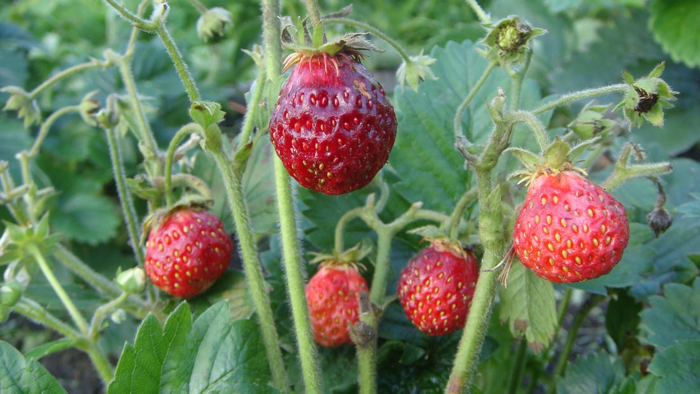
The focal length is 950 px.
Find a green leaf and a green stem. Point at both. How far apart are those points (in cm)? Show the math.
Green leaf: pixel (436, 126), depth ≈ 20.8 cm
Green stem: pixel (124, 195), depth ≈ 21.1 cm
Gap in the image plane ≈ 7.1 cm
Depth gap = 21.1 − 20.8 = 0.3 cm
Distance = √(gap in the image plane² + depth gap²) = √(7.1² + 0.3²) = 7.1 cm
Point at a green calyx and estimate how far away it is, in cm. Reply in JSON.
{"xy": [320, 42], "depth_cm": 14.3}
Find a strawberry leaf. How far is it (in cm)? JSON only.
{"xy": [529, 307], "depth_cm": 16.7}
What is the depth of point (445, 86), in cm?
21.3
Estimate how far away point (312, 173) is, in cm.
14.4
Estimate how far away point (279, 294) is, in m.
0.20
